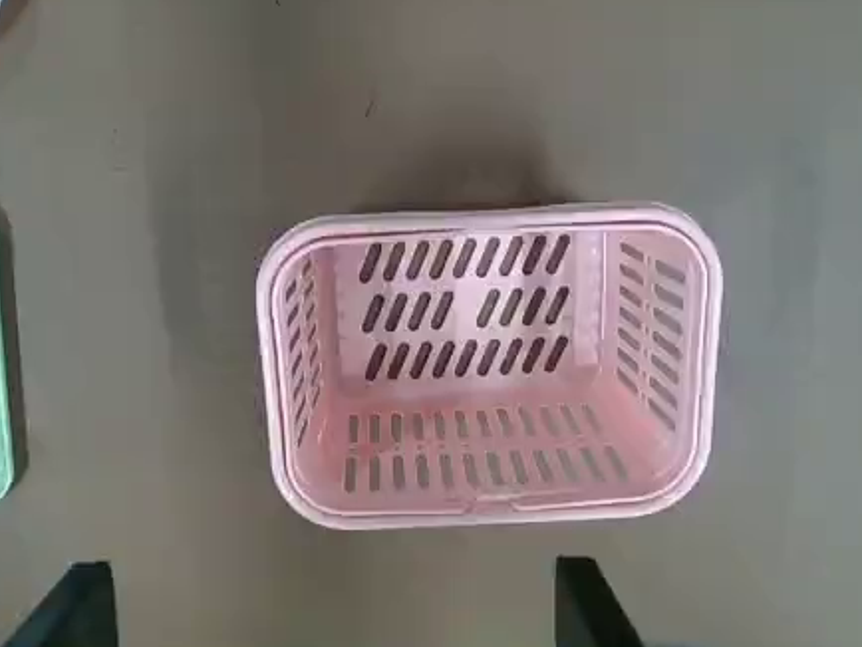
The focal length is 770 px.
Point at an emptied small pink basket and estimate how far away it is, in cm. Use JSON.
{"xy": [471, 366], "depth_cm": 62.1}
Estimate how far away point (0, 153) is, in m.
0.58
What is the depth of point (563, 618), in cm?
13.1
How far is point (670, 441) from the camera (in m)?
0.50
